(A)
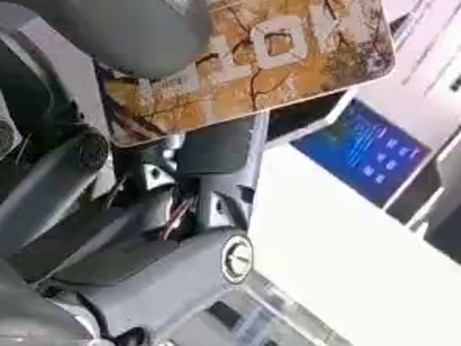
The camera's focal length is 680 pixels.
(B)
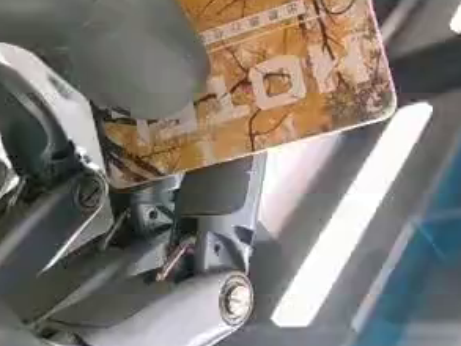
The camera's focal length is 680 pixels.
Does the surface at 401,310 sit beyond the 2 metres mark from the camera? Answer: Yep
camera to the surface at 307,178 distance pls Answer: 3.86 metres
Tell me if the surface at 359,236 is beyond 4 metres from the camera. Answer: Nope
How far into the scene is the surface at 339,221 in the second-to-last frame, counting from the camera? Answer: 3.66 metres
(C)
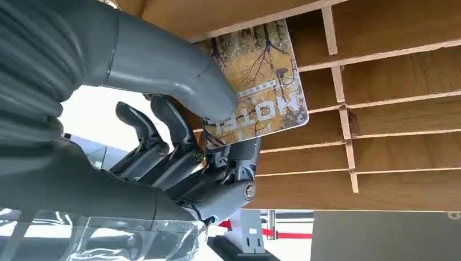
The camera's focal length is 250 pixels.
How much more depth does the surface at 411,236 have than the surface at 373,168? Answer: 0.09 metres
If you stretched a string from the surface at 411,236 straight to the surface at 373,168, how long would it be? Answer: 0.16 metres
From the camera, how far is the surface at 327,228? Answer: 0.31 metres
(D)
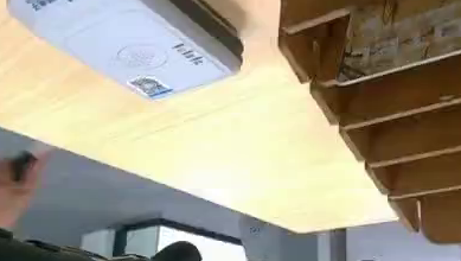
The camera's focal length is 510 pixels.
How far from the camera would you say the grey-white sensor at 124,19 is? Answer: 0.29 metres
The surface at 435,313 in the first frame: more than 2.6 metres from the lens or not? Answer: Yep
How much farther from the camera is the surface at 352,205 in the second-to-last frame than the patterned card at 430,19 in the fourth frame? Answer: 0.04 metres
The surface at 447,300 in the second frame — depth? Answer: 2.52 metres
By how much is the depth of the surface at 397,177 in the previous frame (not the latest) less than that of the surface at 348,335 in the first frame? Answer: 3.09 metres
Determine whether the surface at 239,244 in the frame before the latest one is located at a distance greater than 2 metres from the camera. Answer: Nope
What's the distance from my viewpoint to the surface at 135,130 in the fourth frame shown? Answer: 0.49 metres
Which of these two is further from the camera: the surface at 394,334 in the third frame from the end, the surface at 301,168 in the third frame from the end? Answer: The surface at 301,168 in the third frame from the end
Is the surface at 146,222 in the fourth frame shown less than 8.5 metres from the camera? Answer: Yep
